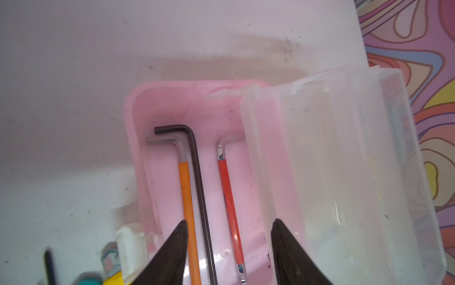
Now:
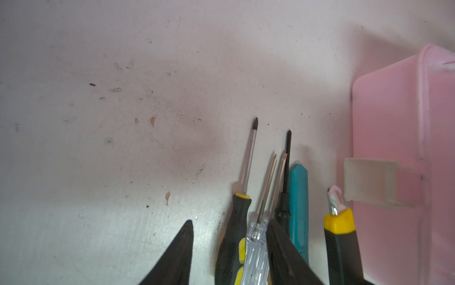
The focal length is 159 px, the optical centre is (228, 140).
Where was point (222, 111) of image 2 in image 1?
out of view
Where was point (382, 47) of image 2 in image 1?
[191, 76]
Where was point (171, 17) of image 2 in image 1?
out of view
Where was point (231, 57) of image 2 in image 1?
out of view
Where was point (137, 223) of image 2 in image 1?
out of view
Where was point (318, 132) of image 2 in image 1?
[112, 221]
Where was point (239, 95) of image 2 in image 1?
out of view
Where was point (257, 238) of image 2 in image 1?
out of view
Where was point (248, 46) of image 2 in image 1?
out of view
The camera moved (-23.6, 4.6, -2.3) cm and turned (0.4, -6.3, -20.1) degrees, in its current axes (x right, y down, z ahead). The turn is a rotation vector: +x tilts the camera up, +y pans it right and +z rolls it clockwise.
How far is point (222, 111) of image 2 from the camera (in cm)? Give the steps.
Same point in image 1: out of view, so can't triangulate
Depth by eye: about 15.8 cm
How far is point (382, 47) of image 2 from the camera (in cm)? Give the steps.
Same point in image 1: (191, 76)
Lens distortion: small, but non-square pixels can throw off triangulation
Depth by eye: about 24.7 cm
